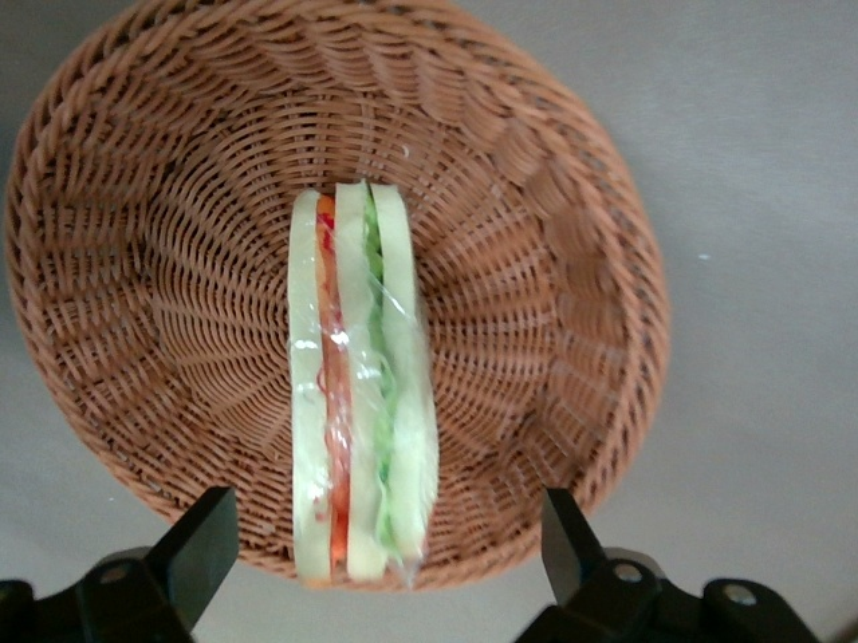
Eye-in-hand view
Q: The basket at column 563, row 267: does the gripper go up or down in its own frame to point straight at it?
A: up
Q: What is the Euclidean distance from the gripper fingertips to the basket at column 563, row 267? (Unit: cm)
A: 12.7 cm
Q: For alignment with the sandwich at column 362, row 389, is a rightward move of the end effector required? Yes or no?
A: no
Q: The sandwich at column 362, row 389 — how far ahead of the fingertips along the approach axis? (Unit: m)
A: 0.033 m
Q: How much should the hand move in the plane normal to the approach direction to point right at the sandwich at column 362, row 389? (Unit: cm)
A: left by 1.4 cm and up by 2.5 cm
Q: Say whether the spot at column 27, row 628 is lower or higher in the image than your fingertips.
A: lower
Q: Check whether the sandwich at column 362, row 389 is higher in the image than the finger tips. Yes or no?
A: yes
